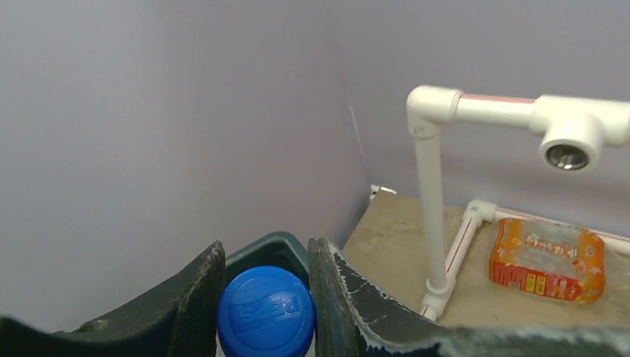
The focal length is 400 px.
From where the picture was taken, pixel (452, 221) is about 74 centimetres away.
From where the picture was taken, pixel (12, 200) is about 33 centimetres away.
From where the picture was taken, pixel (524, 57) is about 51 centimetres away.
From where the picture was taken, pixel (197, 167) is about 48 centimetres away.
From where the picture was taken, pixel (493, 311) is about 61 centimetres away.
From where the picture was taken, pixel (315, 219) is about 72 centimetres away.
